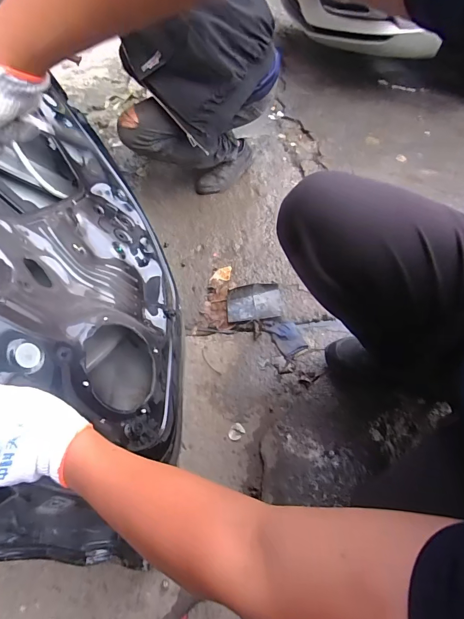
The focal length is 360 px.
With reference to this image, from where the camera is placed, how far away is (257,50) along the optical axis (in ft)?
3.260

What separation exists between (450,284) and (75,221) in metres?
0.662

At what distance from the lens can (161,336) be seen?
0.681m

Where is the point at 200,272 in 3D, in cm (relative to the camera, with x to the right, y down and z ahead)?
(-8.8, -10.4, 102.3)

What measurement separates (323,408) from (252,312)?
0.979 ft

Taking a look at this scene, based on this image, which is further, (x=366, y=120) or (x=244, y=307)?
(x=366, y=120)

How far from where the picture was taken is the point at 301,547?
0.248 metres

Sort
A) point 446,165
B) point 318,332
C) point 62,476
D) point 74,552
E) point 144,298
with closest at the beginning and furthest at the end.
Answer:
point 62,476, point 74,552, point 144,298, point 318,332, point 446,165

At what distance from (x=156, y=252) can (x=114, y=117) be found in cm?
131.3

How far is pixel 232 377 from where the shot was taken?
2.672 ft

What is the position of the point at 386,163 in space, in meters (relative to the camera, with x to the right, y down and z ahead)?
(0.531, -0.504, 1.251)

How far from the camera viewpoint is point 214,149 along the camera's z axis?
116.8 centimetres

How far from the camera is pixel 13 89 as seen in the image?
32.0cm

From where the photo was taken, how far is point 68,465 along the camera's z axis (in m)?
0.368

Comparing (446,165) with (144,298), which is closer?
(144,298)

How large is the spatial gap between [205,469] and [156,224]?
788 millimetres

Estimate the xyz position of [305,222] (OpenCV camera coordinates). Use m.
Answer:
(0.100, -0.119, 0.494)

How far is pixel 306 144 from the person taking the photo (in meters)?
1.413

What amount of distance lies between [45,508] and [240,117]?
1079 mm

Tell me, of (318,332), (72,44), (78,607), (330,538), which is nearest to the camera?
(330,538)

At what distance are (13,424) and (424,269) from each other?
1.699 ft

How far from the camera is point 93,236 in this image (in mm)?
747

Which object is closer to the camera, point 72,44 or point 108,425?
point 72,44
